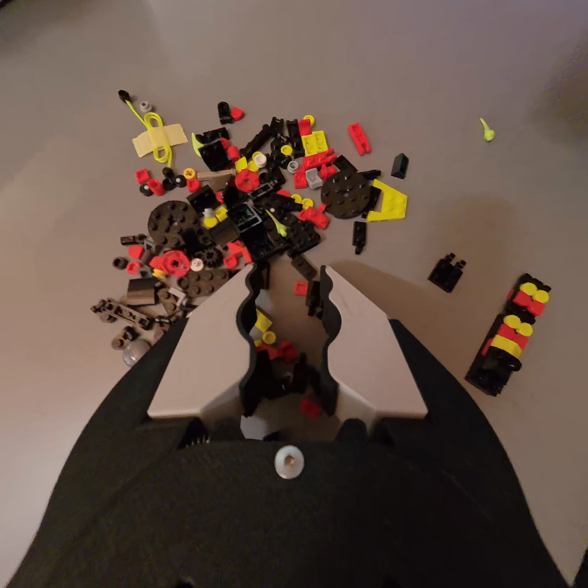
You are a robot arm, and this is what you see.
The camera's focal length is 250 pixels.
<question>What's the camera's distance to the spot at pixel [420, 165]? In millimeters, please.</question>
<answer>roughly 176 millimeters</answer>
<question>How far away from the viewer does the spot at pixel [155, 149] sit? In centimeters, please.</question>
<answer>roughly 16.6 centimeters</answer>
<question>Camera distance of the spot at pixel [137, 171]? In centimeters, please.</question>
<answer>roughly 16.2 centimeters</answer>
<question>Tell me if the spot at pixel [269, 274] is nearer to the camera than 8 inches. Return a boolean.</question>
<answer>true</answer>
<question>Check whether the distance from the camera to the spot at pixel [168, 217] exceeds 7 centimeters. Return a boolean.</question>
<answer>true</answer>
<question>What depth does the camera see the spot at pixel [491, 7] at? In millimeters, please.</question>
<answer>roughly 204 millimeters</answer>
